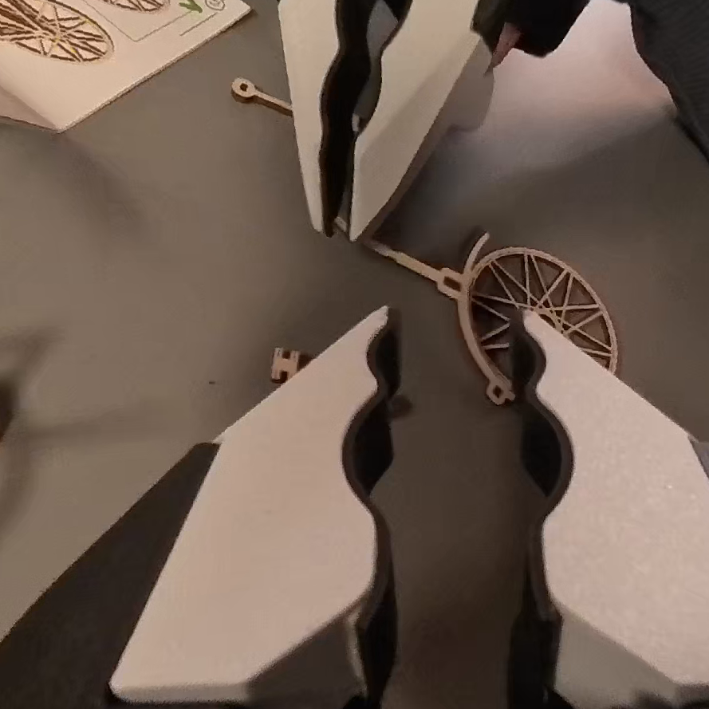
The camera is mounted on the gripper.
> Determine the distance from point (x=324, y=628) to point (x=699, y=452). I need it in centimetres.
5.7
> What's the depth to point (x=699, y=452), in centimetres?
8.5
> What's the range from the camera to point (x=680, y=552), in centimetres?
7.1
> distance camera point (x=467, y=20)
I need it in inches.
6.5
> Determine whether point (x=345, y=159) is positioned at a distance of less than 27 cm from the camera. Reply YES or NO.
YES
